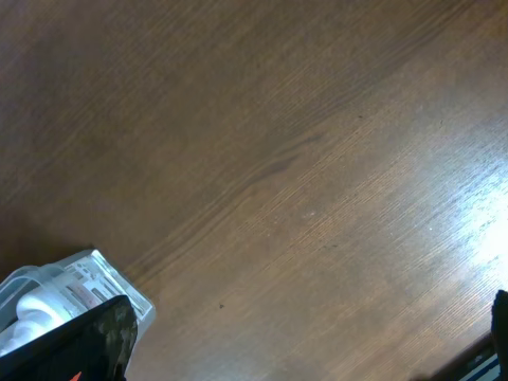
**Question:** Please report the distance between the lens and the tub at pixel (60, 296). Use a full sentence.
**Answer:** The tub at pixel (60, 296) appears at a camera distance of 30.4 centimetres.

**Question:** side-to-side offset of the tub at pixel (60, 296) from fingertips
Use a full sentence.
**Answer:** The off-center distance of the tub at pixel (60, 296) from the gripper centerline is 21.5 centimetres left.

